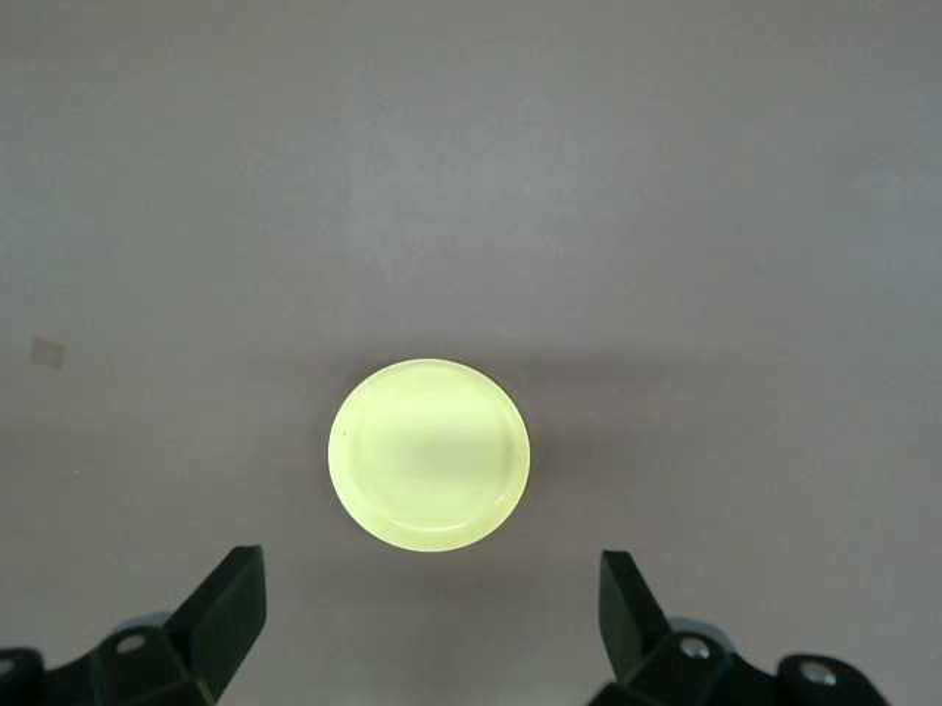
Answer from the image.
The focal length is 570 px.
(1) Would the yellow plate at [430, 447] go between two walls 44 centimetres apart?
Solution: yes
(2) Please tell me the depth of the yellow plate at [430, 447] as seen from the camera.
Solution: 53.6 centimetres
